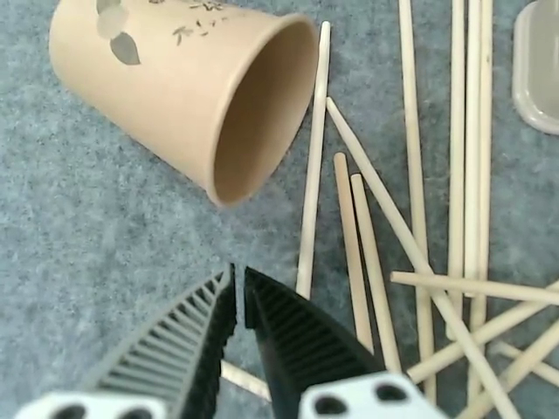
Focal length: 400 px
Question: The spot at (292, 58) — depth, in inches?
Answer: Approximately 6.4 inches

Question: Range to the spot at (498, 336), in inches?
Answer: Approximately 6.4 inches

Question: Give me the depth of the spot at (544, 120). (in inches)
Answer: Approximately 6.7 inches

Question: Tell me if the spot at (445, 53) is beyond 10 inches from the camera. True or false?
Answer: False

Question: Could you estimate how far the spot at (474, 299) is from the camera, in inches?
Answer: Approximately 6.4 inches

